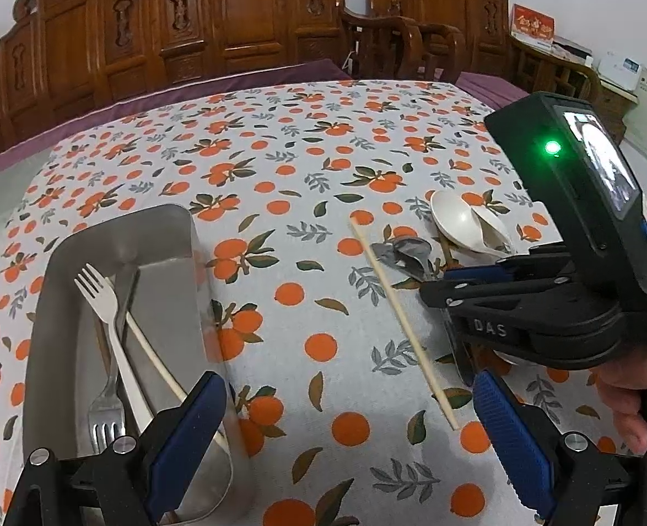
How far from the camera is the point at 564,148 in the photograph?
89 mm

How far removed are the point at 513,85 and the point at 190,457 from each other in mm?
1695

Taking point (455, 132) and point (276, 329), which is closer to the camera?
point (276, 329)

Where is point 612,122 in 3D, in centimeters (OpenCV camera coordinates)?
(134.8, -70.5, 107.1)

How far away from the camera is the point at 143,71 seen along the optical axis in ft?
3.125

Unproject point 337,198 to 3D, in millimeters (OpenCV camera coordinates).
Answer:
(13, -62, 324)

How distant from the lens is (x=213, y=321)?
217 millimetres

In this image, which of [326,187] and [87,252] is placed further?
[326,187]

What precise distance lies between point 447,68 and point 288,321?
81.8 cm

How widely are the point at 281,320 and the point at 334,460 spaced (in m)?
0.101

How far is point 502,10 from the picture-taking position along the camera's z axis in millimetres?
1088

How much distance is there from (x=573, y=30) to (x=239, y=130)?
1905mm

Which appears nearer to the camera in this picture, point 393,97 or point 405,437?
point 405,437

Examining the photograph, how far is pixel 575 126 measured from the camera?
0.309 feet

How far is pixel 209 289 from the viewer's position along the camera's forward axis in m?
0.241

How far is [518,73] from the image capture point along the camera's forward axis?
1172 millimetres

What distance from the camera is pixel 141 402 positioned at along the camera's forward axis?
6.68 inches
